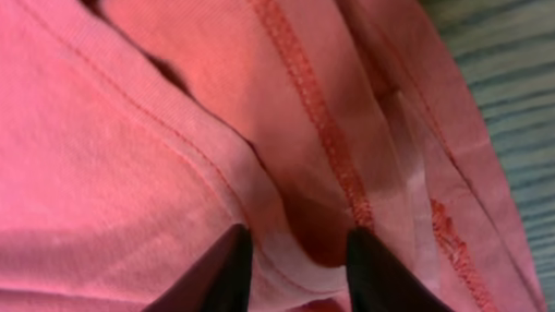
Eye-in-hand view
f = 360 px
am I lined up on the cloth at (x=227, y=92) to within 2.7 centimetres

no

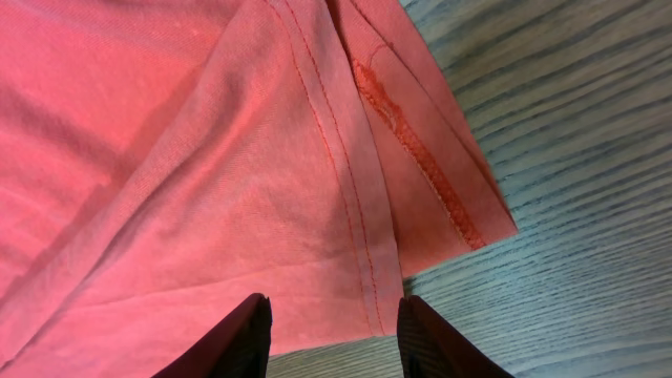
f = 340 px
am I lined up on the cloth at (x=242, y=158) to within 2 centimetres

no

